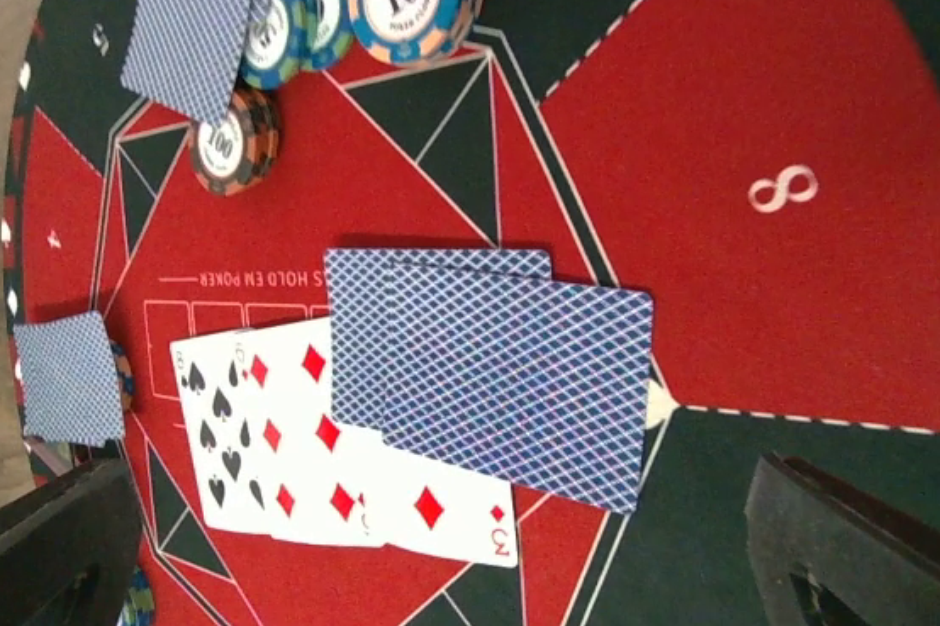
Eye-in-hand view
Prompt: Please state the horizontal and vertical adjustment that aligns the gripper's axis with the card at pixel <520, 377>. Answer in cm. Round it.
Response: 2cm right, 4cm down

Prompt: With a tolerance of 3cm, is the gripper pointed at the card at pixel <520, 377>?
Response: Nope

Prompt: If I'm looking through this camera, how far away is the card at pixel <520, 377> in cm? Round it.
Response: Around 20cm

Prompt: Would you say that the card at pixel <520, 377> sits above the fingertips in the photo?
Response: Yep

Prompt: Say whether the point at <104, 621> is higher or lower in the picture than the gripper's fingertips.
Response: Lower

